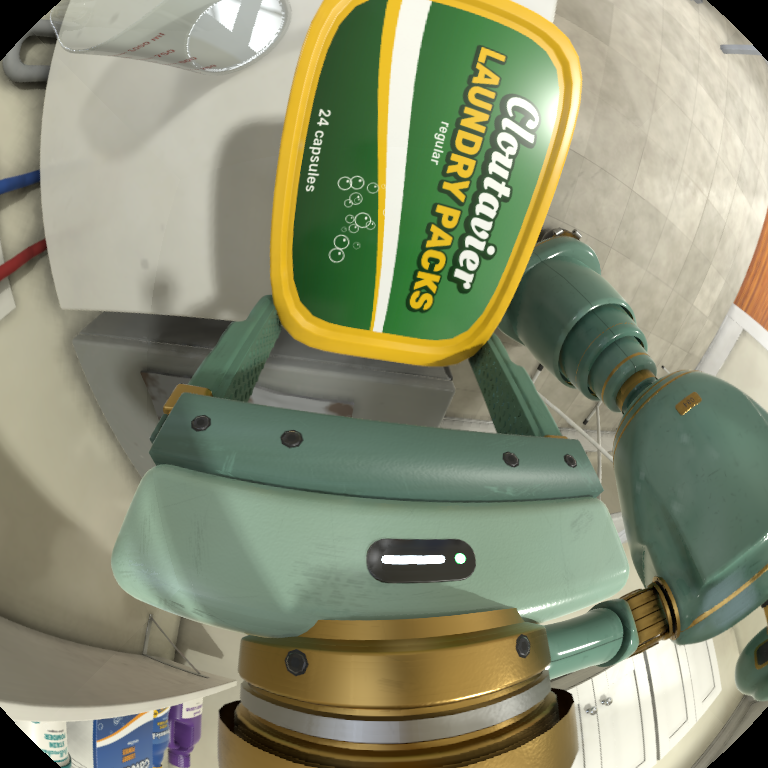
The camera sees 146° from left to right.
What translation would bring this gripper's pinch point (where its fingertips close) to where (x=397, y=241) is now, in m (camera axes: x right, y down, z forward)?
(0.007, -0.029, -0.039)

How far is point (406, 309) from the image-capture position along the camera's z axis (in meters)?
0.132

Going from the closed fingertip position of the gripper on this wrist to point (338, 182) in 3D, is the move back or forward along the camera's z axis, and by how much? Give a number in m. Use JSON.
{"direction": "back", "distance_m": 0.055}

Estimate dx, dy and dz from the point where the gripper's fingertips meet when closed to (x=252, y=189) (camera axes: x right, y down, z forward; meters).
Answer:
(-0.112, -0.139, 0.055)

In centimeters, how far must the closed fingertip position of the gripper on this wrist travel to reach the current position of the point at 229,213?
19.6

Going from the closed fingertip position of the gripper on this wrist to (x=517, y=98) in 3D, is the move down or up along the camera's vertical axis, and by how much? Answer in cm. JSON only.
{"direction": "up", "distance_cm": 8.0}

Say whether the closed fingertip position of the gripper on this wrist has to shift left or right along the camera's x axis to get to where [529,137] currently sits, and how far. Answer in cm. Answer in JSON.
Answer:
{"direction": "right", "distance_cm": 5.8}

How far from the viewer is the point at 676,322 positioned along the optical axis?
1.212 meters

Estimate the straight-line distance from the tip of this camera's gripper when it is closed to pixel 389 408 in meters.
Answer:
0.230

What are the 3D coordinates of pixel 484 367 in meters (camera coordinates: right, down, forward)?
(0.049, -0.008, 0.141)

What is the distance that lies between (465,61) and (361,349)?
0.136 metres

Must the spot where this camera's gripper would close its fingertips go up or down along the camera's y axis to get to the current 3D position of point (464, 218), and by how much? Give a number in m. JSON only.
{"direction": "up", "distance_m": 0.038}

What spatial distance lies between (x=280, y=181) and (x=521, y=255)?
103 millimetres

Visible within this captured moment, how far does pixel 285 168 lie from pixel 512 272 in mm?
103

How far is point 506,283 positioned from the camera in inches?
4.85

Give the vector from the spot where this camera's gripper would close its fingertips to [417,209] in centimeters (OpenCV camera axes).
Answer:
(1.4, -3.9, -4.7)

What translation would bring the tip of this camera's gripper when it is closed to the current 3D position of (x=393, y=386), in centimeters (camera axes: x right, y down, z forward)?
(1.2, 3.1, 20.0)

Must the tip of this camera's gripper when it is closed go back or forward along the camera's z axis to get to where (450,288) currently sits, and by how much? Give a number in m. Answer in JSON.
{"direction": "back", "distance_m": 0.024}

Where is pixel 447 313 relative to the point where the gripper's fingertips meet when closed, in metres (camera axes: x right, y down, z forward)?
(0.030, -0.004, -0.016)

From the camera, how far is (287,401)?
353 millimetres
